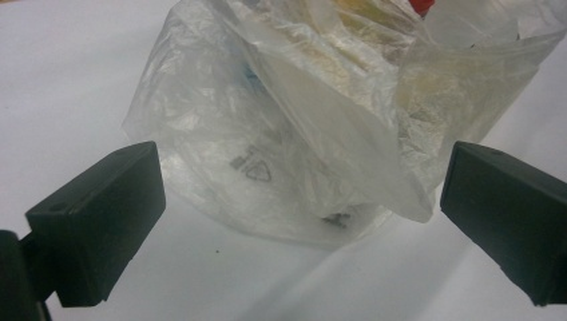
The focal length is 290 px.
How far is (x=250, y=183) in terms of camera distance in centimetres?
18.4

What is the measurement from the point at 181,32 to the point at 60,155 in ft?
0.369

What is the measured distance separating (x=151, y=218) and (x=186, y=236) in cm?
8.1

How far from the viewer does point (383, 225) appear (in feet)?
0.577

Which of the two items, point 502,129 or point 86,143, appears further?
point 502,129

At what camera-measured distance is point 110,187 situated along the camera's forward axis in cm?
6.7

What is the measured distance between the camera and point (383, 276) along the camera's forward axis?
0.155 metres

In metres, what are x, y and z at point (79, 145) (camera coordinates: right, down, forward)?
(-0.138, -0.011, 0.194)

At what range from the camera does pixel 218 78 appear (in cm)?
20.0

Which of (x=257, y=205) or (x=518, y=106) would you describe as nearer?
(x=257, y=205)

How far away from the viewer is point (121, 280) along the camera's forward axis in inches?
5.57

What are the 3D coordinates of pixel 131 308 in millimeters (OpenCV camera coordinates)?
(-71, 69, 134)

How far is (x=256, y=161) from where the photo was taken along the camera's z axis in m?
0.195

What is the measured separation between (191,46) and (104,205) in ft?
0.514

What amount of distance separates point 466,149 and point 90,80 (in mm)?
273

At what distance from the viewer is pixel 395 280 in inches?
6.08

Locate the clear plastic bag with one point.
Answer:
(321, 134)

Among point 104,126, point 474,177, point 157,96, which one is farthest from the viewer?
point 104,126
